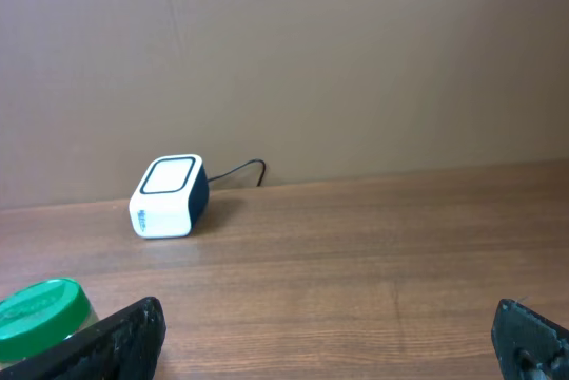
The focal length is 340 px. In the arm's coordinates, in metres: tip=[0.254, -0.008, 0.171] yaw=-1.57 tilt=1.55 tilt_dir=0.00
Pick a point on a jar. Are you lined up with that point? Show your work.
Jar: pixel (37, 312)
Going straight down, the gripper lands: below the picture
Gap right in the picture ≈ -0.230 m
Gap up in the picture ≈ 0.118 m
Picture right, in the arm's axes = (cos(yaw), sin(yaw)) = (cos(-1.57), sin(-1.57)) = (0.001, -1.000)
Picture up, in the arm's axes = (-sin(yaw), cos(yaw)) = (1.000, 0.001)
Move = gap right × picture right + gap up × picture up = -0.230 × (0.001, -1.000) + 0.118 × (1.000, 0.001) = (0.118, 0.230) m
Goal = tip + move = (0.254, -0.008) + (0.118, 0.230) = (0.372, 0.222) m
Distance to move = √(0.118² + 0.230²) = 0.259 m
Lined up (within 0.02 m)? 0.259 ≥ 0.02, so no
